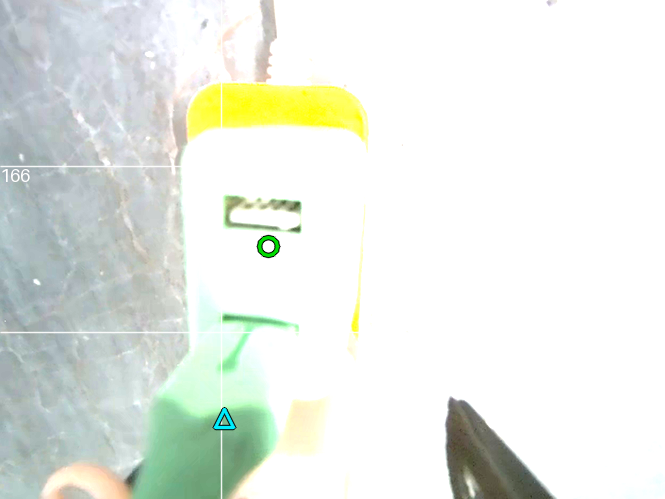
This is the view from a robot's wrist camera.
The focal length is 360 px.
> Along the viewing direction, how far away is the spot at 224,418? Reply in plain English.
The camera is 4 cm from the spot at 224,418.
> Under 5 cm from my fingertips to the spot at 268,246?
No.
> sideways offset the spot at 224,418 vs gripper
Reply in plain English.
About 1 cm left.
